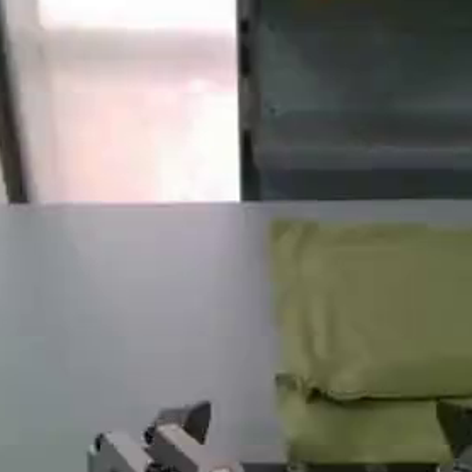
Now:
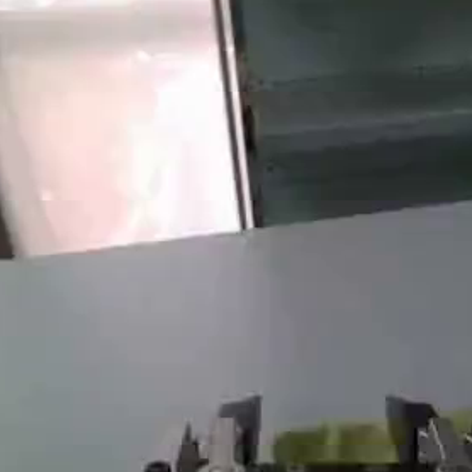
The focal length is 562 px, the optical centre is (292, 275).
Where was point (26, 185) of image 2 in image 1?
[53, 183]
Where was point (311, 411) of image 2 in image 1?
[222, 299]
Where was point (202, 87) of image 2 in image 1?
[222, 111]
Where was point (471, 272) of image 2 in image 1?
[373, 241]
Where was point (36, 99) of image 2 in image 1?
[73, 107]
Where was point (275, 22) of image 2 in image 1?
[291, 60]
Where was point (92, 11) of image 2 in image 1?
[132, 35]
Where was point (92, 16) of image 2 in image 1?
[132, 39]
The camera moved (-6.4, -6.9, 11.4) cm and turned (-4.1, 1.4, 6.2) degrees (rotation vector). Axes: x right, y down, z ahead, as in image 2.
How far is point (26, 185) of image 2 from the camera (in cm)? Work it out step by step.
Same point in image 1: (53, 183)
Lens distortion: small
Corrected for the turn = (53, 183) rotated by (4.1, -1.4, -6.2) degrees = (22, 168)
Shift in y = 168 - 185 = -17 px
Pixels from centre = 168 - 275 = -107 px
Depth = (focal length * move down - pixels from centre * move ahead) / shift = (562 * (-6.9) - (-107) * 11.4) / (-17) = (-3877.8 - (-1219.8)) / (-17) = -2658 / (-17) = 156.4 cm
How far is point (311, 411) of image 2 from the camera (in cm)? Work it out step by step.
Same point in image 1: (222, 299)
Lens distortion: small
Corrected for the turn = (222, 299) rotated by (4.1, -1.4, -6.2) degrees = (209, 267)
Shift in y = 267 - 411 = -144 px
Pixels from centre = 267 - 275 = -8 px
Depth = (focal length * move down - pixels from centre * move ahead) / shift = (562 * (-6.9) - (-8) * 11.4) / (-144) = (-3877.8 - (-91.2)) / (-144) = -3786.6 / (-144) = 26.3 cm
